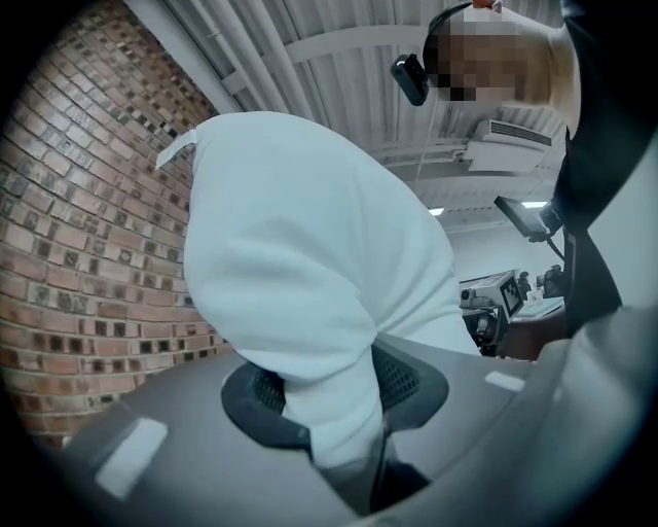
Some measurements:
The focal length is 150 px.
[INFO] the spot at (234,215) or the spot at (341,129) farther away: The spot at (341,129)
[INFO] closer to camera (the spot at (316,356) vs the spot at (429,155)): The spot at (316,356)
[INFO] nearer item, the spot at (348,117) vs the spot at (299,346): The spot at (299,346)
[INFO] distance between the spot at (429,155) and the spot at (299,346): 2.265m
